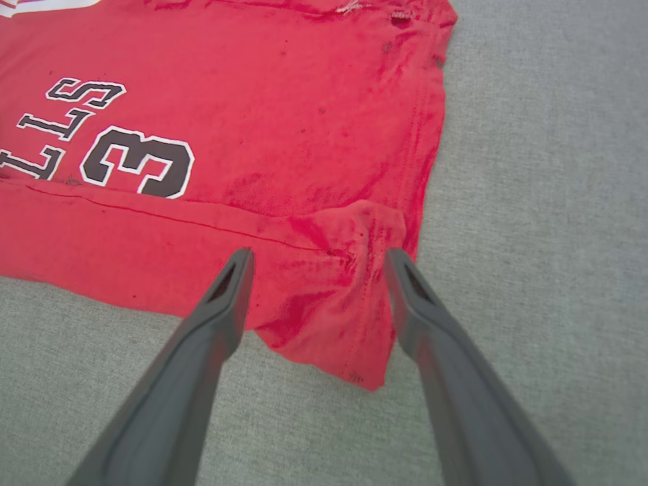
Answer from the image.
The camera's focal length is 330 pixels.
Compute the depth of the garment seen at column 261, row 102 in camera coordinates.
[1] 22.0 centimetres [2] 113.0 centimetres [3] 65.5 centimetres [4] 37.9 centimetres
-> 1
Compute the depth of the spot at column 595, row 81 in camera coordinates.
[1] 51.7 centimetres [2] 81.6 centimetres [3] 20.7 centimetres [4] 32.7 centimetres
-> 3
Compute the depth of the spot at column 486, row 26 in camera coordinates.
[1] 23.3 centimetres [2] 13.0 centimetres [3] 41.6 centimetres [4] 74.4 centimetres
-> 1
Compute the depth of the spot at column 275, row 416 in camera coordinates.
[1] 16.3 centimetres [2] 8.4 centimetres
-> 1
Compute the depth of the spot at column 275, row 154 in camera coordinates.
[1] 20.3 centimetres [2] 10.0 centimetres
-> 1
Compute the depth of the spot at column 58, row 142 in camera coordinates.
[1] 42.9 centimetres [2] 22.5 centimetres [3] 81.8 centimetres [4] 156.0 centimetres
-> 2
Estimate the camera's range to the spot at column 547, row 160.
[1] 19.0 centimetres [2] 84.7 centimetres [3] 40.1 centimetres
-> 1
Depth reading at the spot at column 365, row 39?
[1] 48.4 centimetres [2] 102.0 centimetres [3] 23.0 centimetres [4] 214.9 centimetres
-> 3
